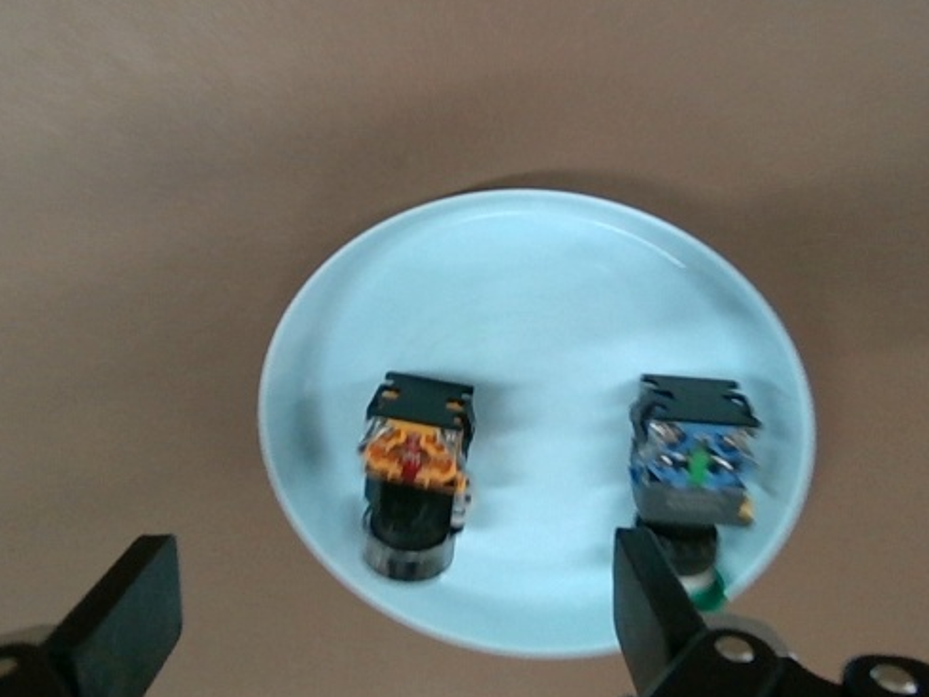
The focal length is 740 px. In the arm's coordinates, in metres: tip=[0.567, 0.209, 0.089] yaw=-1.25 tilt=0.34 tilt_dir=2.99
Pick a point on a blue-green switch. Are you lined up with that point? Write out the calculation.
Blue-green switch: pixel (696, 462)
Where the gripper would land: (462, 340)
Gap right in the image ≈ 0.077 m
Gap up in the image ≈ -0.025 m
Image right, in the arm's axes = (cos(yaw), sin(yaw)) = (cos(-1.25), sin(-1.25)) = (0.315, -0.949)
Image up, in the arm's axes = (-sin(yaw), cos(yaw)) = (0.949, 0.315)
Move = gap right · image right + gap up · image up = 0.077 · (0.315, -0.949) + (-0.025) · (0.949, 0.315) = (0.001, -0.081) m
New position = tip + move = (0.567, 0.209) + (0.001, -0.081) = (0.568, 0.128) m
Distance to move = √(0.001² + (-0.081)²) = 0.081 m
Lined up (within 0.02 m)? 0.081 ≥ 0.02, so no
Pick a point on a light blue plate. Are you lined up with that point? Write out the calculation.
Light blue plate: pixel (540, 318)
Where the gripper would land: (462, 340)
Gap right in the image ≈ 0.027 m
Gap up in the image ≈ 0.010 m
Image right, in the arm's axes = (cos(yaw), sin(yaw)) = (cos(-1.25), sin(-1.25)) = (0.315, -0.949)
Image up, in the arm's axes = (-sin(yaw), cos(yaw)) = (0.949, 0.315)
Move = gap right · image right + gap up · image up = 0.027 · (0.315, -0.949) + 0.010 · (0.949, 0.315) = (0.018, -0.022) m
New position = tip + move = (0.567, 0.209) + (0.018, -0.022) = (0.585, 0.187) m
Distance to move = √(0.018² + (-0.022)²) = 0.028 m
Lined up (within 0.02 m)? 0.028 ≥ 0.02, so no
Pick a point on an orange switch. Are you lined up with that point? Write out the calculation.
Orange switch: pixel (413, 477)
Where the gripper would land: (462, 340)
Gap right in the image ≈ -0.012 m
Gap up in the image ≈ -0.037 m
Image right, in the arm's axes = (cos(yaw), sin(yaw)) = (cos(-1.25), sin(-1.25)) = (0.315, -0.949)
Image up, in the arm's axes = (-sin(yaw), cos(yaw)) = (0.949, 0.315)
Move = gap right · image right + gap up · image up = -0.012 · (0.315, -0.949) + (-0.037) · (0.949, 0.315) = (-0.039, 0.000) m
New position = tip + move = (0.567, 0.209) + (-0.039, 0.000) = (0.528, 0.209) m
Distance to move = √((-0.039)² + 0.000²) = 0.039 m
Lined up (within 0.02 m)? 0.039 ≥ 0.02, so no
